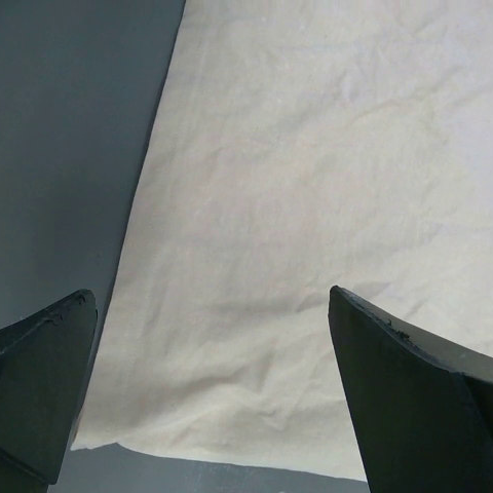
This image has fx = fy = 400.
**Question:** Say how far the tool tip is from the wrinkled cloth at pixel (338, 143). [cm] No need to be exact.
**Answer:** 19

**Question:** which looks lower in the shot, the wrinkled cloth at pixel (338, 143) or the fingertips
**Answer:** the fingertips

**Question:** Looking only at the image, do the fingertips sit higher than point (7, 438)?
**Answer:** yes

